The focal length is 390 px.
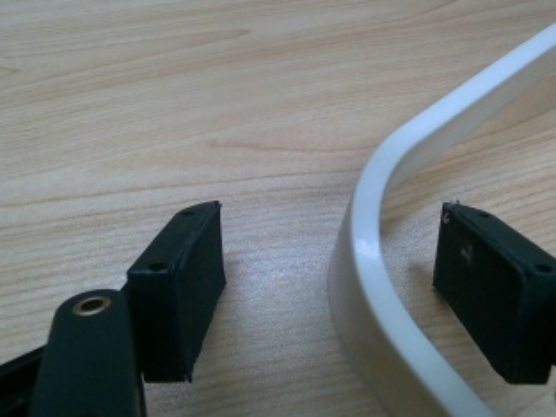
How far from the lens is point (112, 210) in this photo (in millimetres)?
119

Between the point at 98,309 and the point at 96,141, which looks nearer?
the point at 98,309

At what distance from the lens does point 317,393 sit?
9.2 centimetres

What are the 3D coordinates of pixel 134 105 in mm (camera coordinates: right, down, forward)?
(-52, -37, 141)

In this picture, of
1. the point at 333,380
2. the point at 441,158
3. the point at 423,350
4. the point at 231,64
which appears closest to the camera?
the point at 423,350

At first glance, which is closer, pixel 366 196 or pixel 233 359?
pixel 366 196

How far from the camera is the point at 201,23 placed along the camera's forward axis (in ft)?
0.541

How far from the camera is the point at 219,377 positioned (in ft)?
0.309

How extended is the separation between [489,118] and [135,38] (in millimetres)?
141

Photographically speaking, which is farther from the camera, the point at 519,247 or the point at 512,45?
the point at 512,45

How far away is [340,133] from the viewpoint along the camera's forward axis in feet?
0.436

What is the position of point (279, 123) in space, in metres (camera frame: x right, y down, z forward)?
(0.001, -0.030, 0.136)

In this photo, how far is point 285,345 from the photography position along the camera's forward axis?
97 millimetres

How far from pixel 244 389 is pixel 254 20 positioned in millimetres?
145

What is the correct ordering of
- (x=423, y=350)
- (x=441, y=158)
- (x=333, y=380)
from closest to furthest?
(x=423, y=350), (x=333, y=380), (x=441, y=158)

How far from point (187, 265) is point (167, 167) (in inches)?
2.49

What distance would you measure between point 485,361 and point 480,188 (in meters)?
0.054

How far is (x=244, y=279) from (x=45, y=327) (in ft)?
0.172

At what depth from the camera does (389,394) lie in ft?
0.269

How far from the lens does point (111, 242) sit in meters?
0.113

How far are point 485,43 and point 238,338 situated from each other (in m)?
0.152

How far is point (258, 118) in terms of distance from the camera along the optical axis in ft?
0.450

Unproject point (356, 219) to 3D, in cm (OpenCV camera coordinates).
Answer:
(1.5, 0.2, 7.2)
